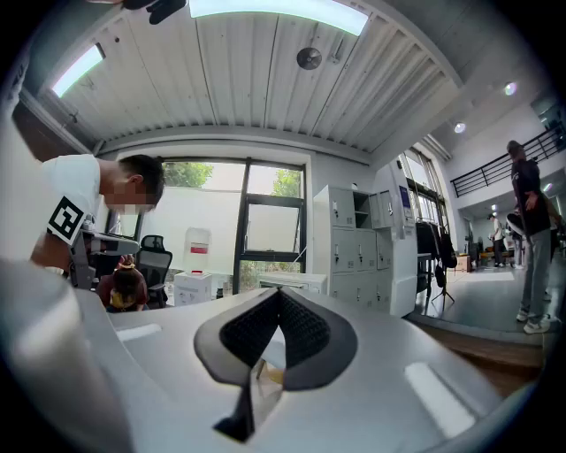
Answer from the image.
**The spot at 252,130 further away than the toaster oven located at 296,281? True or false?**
true

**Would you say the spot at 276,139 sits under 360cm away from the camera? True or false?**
true

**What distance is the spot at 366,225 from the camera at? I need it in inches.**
approximately 55in

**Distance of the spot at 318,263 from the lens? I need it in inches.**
approximately 54in

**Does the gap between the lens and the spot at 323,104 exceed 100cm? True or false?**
true

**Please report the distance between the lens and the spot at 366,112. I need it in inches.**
approximately 49in

